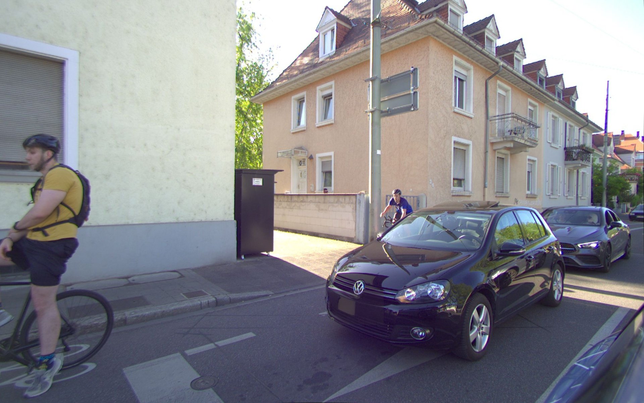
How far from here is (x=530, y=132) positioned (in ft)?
52.2

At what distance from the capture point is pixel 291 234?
11.7 metres

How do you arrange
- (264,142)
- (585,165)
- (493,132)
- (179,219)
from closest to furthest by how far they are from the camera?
(179,219) < (493,132) < (264,142) < (585,165)

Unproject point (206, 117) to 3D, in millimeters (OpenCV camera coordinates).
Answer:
(-2284, -1576, 6809)

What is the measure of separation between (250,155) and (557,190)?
22.8m

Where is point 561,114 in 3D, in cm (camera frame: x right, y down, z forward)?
(1633, -534, 2226)

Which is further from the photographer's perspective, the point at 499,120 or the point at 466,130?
the point at 499,120

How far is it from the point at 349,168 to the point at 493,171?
681 centimetres

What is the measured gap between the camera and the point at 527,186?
60.6 feet

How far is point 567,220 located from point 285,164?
13.5 meters

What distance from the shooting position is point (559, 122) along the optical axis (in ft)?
73.2

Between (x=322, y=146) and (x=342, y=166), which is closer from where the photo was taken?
(x=342, y=166)

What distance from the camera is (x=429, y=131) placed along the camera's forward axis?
478 inches

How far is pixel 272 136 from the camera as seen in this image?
20.1 metres

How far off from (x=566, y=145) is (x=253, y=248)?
24929mm

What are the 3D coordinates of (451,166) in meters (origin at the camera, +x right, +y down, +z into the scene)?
(5.27, -1.19, 13.13)

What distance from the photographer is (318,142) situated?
55.3 feet

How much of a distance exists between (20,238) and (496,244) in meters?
5.09

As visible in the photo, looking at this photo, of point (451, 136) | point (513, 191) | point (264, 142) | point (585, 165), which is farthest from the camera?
point (585, 165)

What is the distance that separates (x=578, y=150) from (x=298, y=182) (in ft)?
72.0

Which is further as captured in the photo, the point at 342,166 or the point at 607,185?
the point at 607,185

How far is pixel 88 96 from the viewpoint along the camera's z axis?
554 cm

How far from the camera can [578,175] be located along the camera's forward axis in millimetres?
25087
